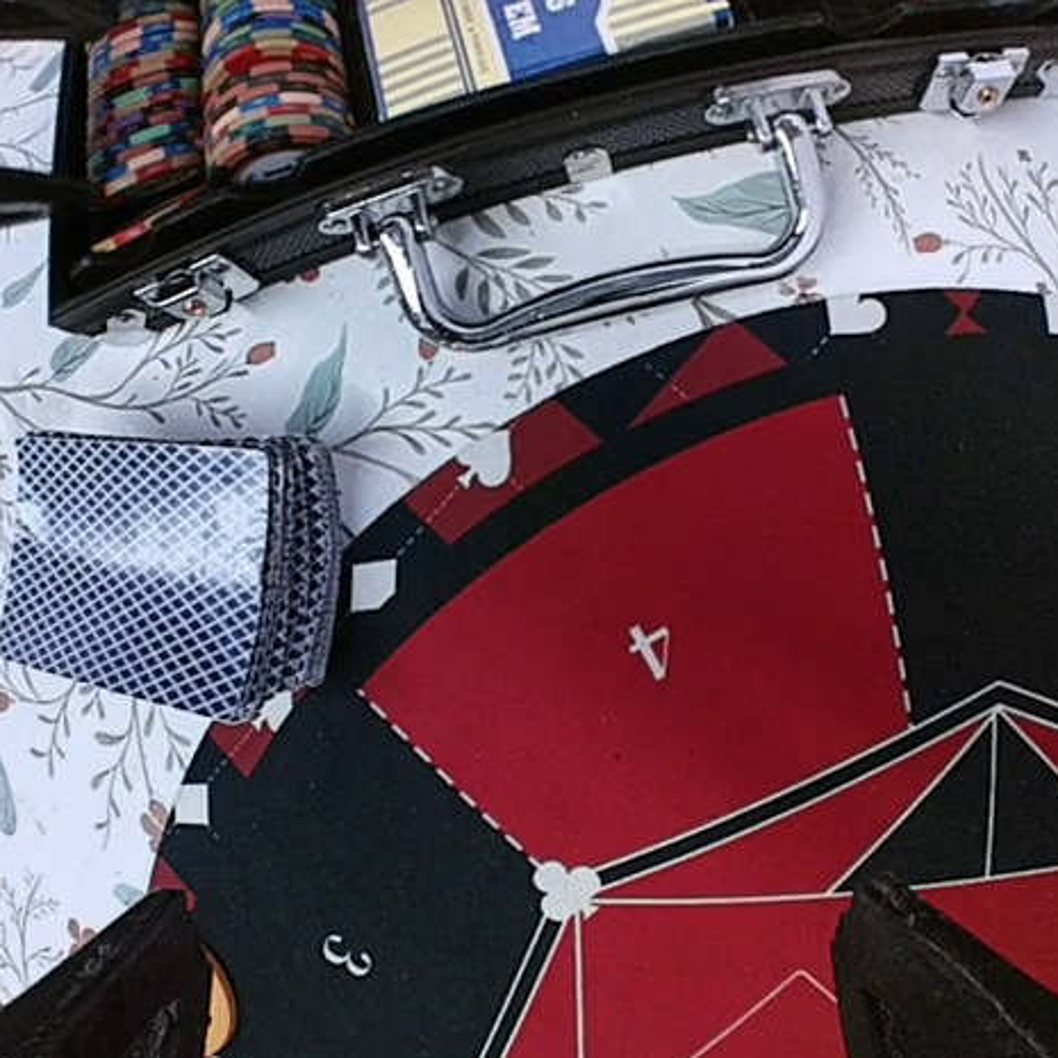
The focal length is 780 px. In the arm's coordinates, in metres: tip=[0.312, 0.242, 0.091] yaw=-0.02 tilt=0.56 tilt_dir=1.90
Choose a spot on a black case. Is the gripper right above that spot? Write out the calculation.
Black case: pixel (635, 105)
Going straight down, the gripper lands at: (593, 794)
Error right in the picture: about 0.019 m
Error up in the picture: about 0.152 m
Picture right, in the arm's axes = (cos(yaw), sin(yaw)) = (cos(-0.02), sin(-0.02)) = (1.000, -0.020)
Picture up, in the arm's axes = (-sin(yaw), cos(yaw)) = (0.020, 1.000)
Move = error right * picture right + error up * picture up = 0.019 * (1.000, -0.020) + 0.152 * (0.020, 1.000) = (0.022, 0.152) m
Goal = tip + move = (0.312, 0.242) + (0.022, 0.152) = (0.334, 0.394) m
Length of the move = sqrt(0.022^2 + 0.152^2) = 0.154 m
Lined up (within 0.02 m)? 0.154 >= 0.02, so no
